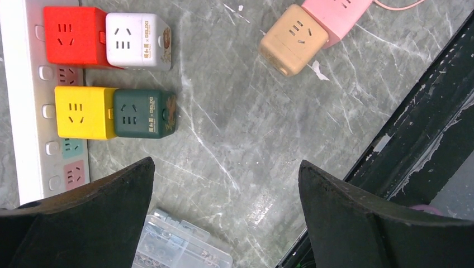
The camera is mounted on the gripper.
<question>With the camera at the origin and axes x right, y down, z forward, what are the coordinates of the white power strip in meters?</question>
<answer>(-0.212, 0.028, 0.275)</answer>
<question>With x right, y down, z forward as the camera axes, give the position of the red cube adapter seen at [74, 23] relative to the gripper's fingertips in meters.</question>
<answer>(-0.165, -0.136, 0.104)</answer>
